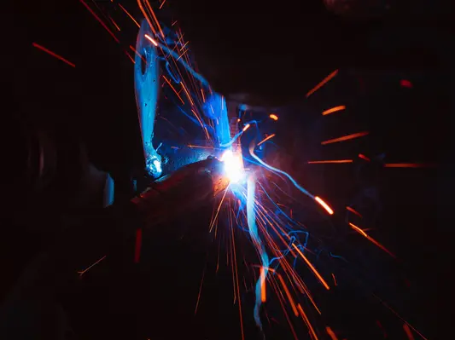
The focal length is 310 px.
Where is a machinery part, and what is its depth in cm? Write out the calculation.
Position in the image: (147, 96)
Endpoints: (143, 21), (152, 176)
Apparent size = √((152 − 143)² + (176 − 21)²) = 155 px
Actual size ≈ 19.0 cm
Distance = focal length × actual size ÷ apparent size = 310 × 19.0 ÷ 155 = 38.0 cm
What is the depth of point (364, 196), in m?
0.430
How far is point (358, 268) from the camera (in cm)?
44.5
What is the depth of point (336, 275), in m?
0.450
